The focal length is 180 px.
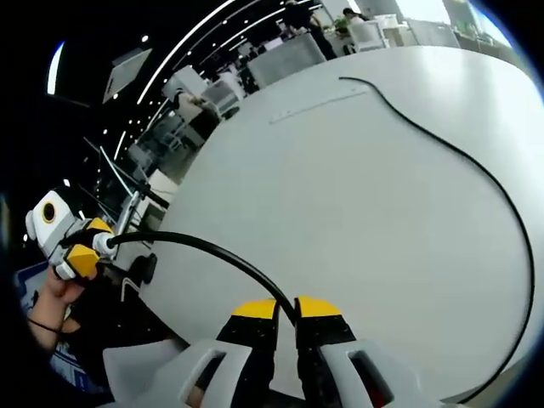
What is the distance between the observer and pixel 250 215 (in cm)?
31.5

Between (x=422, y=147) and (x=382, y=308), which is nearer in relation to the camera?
(x=382, y=308)

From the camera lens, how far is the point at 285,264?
22.4 centimetres

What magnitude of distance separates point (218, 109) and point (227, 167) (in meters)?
2.458

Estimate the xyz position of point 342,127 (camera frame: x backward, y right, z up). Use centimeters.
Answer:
(-31.4, 12.2, 16.7)

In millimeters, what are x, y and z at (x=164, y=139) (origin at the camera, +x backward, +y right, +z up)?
(-3678, -2989, 1842)

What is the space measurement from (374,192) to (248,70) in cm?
284.0

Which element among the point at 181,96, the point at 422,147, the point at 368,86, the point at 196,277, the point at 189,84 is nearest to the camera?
the point at 422,147

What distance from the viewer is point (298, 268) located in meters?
0.211

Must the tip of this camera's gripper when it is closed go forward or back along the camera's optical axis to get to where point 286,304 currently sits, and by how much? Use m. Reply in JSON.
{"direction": "back", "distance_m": 0.027}

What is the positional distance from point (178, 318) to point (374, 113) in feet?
1.871

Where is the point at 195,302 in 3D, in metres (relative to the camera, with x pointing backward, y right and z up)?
(-0.272, -0.156, -0.166)

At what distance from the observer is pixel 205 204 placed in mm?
439

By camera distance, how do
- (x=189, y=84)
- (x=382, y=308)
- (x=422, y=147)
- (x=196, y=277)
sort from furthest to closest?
(x=189, y=84) > (x=196, y=277) > (x=422, y=147) > (x=382, y=308)

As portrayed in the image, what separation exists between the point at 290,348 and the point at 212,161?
60.0cm

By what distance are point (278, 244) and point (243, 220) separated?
9.8 centimetres

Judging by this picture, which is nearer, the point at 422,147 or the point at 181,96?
the point at 422,147

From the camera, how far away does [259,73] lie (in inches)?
33.72

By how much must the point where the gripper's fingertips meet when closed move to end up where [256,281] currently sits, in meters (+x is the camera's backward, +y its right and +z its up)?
(-0.106, -0.037, -0.035)

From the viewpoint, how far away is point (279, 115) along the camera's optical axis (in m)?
0.506

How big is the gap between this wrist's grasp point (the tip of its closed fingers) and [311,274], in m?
0.080

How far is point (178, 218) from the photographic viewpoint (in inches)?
19.63

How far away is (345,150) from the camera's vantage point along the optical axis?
0.899ft

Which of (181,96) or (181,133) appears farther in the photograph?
(181,133)

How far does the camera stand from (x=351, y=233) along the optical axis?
19.9cm

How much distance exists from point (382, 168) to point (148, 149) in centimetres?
572.5

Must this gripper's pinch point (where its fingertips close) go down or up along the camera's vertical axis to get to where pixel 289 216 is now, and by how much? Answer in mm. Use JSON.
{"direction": "up", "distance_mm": 54}
